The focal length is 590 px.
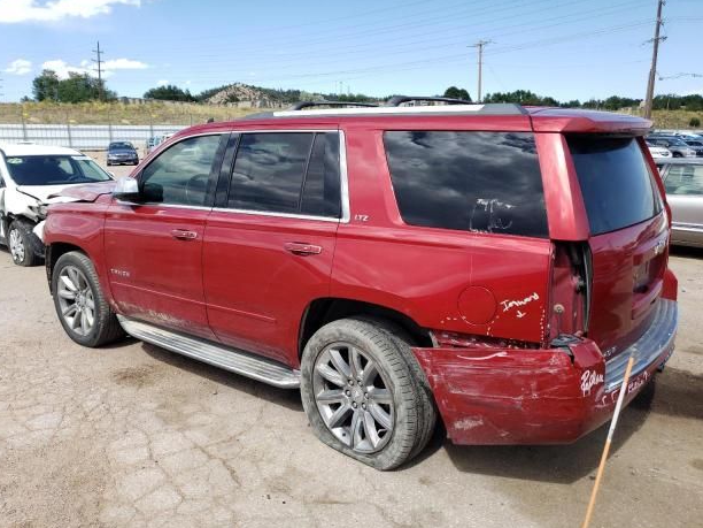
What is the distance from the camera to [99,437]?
3.69 metres

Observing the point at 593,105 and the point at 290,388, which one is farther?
the point at 593,105

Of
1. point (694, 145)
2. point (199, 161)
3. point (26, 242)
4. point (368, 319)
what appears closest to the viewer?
point (368, 319)

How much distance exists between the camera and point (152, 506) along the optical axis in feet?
9.83

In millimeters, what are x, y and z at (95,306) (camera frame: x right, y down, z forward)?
(-2159, 359, 5024)

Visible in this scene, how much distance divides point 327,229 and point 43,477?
2.08 meters

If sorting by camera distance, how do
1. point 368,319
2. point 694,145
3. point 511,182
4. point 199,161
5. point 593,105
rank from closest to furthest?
point 511,182, point 368,319, point 199,161, point 694,145, point 593,105

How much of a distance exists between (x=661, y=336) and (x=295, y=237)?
86.2 inches

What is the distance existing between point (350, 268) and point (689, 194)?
837 centimetres

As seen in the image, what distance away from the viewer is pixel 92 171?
9.67 metres

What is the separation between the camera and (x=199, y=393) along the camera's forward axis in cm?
431

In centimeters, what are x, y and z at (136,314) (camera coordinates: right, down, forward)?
(-171, 40, 472)

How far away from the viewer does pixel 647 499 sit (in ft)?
9.79

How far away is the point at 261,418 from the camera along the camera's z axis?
3.93 metres

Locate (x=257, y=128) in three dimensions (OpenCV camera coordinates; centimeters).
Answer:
(-61, -88, 385)

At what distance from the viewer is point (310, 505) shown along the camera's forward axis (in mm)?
2995

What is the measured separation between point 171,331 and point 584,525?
318 centimetres

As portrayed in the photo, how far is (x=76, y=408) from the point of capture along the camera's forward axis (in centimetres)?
409

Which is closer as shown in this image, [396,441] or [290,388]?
[396,441]

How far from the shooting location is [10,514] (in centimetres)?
296

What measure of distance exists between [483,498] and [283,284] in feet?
5.22

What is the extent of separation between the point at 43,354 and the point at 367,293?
11.3ft

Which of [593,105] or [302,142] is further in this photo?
[593,105]
